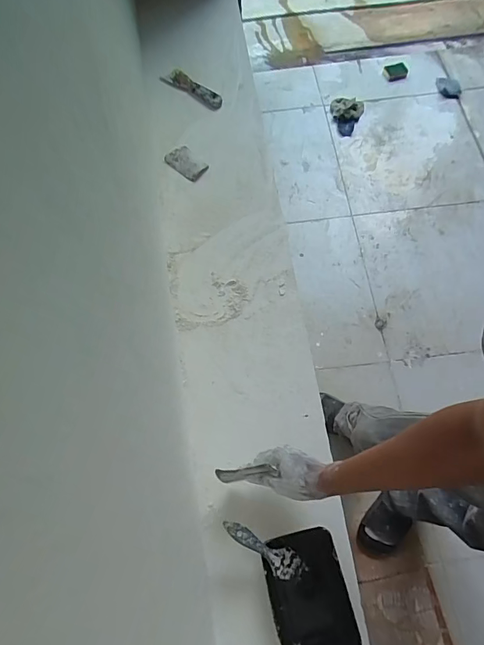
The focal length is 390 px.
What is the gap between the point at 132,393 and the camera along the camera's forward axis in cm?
75.3

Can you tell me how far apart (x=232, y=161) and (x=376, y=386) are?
887 mm

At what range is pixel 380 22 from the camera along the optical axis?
212.7 centimetres

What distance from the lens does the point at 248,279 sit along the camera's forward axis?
0.840m

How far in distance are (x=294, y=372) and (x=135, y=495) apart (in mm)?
364

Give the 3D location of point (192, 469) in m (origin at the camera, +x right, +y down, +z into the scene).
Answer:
(-0.090, 0.269, 0.714)

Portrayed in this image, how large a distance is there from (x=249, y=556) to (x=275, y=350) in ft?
1.198

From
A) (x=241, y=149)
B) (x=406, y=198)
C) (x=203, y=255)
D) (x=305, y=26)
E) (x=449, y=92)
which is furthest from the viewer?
(x=305, y=26)

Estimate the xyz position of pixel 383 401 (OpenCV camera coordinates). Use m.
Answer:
(0.493, 0.276, 1.356)

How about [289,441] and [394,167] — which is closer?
[289,441]

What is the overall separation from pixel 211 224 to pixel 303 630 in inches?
30.96

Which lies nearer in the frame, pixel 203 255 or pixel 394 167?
pixel 203 255

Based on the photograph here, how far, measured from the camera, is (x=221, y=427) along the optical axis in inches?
29.21

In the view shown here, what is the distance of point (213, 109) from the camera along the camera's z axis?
3.328ft

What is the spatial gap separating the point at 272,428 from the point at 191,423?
0.154m

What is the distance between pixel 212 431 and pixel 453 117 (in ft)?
6.327

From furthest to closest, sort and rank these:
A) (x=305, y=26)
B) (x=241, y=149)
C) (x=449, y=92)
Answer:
(x=305, y=26) → (x=449, y=92) → (x=241, y=149)

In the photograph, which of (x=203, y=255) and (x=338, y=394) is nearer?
(x=203, y=255)

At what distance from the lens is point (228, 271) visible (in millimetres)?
844

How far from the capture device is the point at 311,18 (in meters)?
2.247

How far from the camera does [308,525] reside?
25.03 inches

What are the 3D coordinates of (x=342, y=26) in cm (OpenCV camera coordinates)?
(54.9, -162.3, 213.3)

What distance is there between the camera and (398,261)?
1512 millimetres
